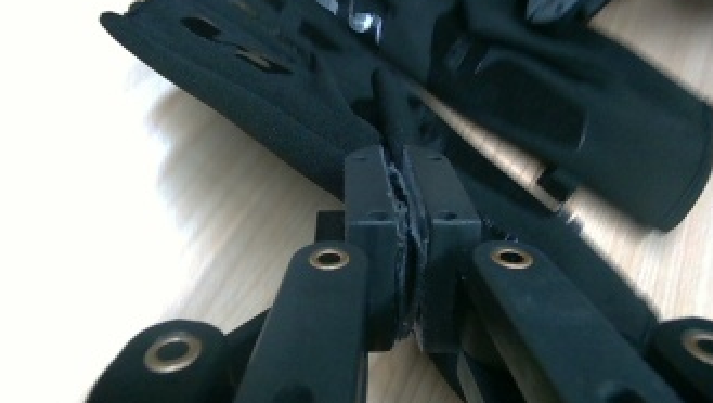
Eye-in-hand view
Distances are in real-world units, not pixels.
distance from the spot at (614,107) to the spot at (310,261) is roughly 7 inches
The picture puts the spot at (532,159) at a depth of 8 inches.
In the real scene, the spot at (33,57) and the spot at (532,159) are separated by 7 inches, point to point.
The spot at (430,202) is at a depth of 3 inches.
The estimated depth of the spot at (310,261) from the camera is 3 inches.
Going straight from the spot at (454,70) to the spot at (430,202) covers 5 inches.
